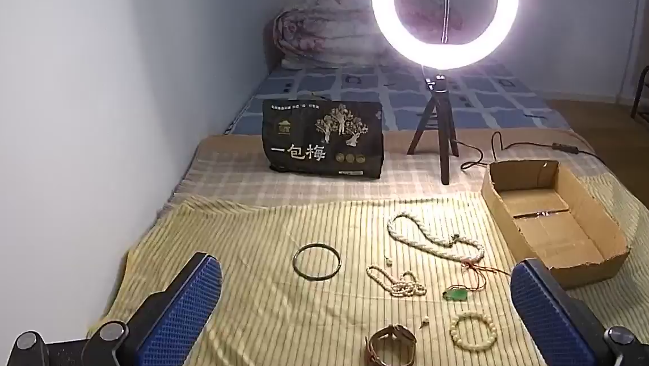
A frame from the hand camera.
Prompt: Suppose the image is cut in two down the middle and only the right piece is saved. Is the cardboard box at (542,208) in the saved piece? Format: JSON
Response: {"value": "yes"}

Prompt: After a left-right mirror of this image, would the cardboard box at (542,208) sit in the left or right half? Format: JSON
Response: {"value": "left"}

